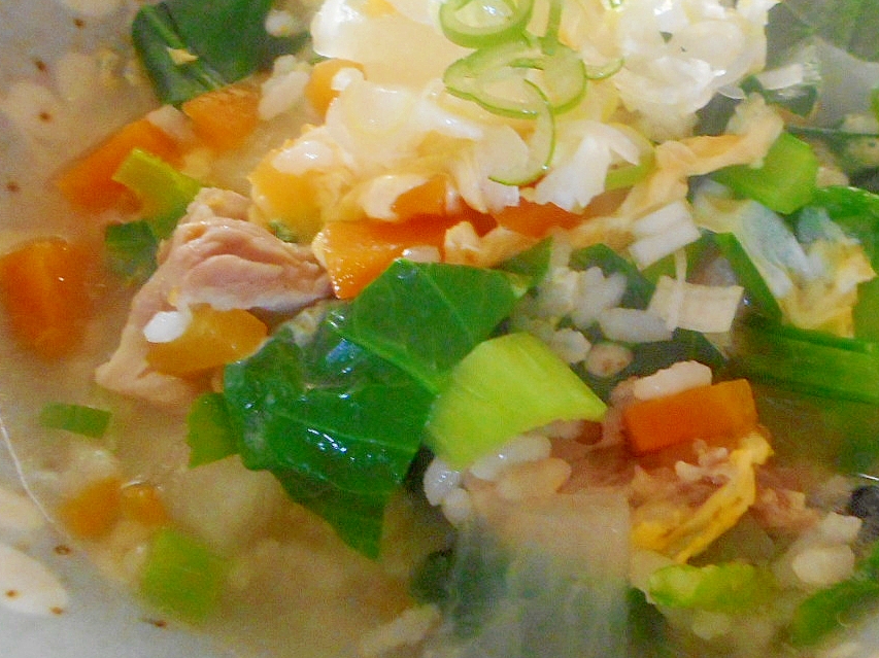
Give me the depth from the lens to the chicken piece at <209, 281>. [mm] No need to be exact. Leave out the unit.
181
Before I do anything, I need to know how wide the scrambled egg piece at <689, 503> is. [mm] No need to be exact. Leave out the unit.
11
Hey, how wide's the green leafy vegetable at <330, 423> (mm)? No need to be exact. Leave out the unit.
31
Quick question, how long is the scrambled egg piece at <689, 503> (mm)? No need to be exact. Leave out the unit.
22
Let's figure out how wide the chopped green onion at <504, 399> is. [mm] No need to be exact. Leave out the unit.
12
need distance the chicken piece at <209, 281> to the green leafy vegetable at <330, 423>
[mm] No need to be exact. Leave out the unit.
28
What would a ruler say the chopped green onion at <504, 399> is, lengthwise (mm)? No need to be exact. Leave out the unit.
20
